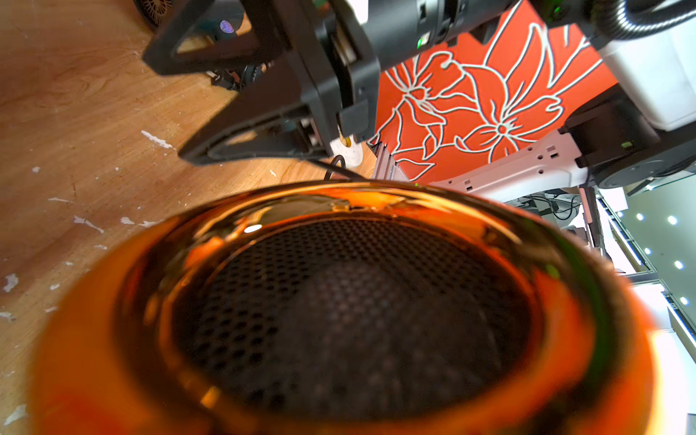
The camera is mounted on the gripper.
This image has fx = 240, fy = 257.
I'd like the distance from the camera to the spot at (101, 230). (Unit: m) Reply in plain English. It's about 0.209 metres away.
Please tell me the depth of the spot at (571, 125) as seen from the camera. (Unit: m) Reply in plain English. Around 0.325 metres.
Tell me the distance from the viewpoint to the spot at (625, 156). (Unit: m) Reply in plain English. I'd say 0.285 metres.
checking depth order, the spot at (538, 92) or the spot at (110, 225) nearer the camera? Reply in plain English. Looks like the spot at (110, 225).
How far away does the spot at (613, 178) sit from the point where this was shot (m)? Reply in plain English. 0.298 metres or so.
